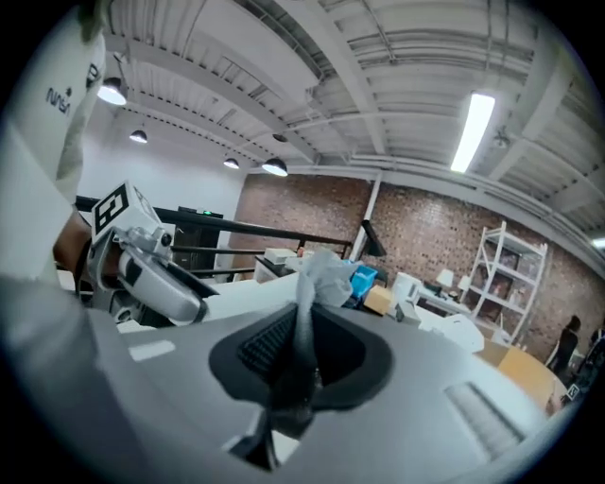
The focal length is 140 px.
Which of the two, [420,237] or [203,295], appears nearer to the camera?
[203,295]

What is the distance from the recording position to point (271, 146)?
12.538 ft

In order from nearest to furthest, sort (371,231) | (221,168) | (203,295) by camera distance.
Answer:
(203,295) → (371,231) → (221,168)

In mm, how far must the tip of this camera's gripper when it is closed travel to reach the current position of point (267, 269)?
944

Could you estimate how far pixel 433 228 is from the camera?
191.4cm

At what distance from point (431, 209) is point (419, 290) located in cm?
144.3

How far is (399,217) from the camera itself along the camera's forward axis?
2.292 m

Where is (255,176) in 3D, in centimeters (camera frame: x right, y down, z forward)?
(-200.5, -243.7, 540.7)

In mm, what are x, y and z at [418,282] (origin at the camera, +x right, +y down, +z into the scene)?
(856, 351, 875)

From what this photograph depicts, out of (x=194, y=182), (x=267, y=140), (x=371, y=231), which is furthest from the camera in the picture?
(x=194, y=182)

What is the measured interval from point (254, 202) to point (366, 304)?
17.329 feet

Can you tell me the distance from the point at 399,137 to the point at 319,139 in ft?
5.436

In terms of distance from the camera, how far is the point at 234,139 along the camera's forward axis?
134.63 inches

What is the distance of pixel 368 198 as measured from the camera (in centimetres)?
270.3

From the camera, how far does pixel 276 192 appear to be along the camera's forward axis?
14.548 feet

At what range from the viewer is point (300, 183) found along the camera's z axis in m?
3.843

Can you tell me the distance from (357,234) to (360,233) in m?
0.196

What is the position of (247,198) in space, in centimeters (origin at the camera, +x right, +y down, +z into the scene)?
(-237.9, -152.3, 555.1)

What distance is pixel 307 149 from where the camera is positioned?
10.432 feet

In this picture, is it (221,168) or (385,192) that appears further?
(221,168)

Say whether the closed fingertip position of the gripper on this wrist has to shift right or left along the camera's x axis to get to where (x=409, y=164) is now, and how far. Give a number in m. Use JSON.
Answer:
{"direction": "right", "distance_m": 1.742}

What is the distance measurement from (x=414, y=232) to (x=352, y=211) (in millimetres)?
1278

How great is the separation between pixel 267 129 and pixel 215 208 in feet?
13.190

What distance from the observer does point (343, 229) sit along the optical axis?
2.970 meters

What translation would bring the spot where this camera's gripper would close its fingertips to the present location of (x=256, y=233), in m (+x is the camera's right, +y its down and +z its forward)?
(-0.379, -0.075, 1.001)

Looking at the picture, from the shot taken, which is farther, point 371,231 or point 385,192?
point 385,192

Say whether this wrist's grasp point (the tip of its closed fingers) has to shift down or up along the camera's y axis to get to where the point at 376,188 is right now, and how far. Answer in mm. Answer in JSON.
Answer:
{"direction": "up", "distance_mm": 957}
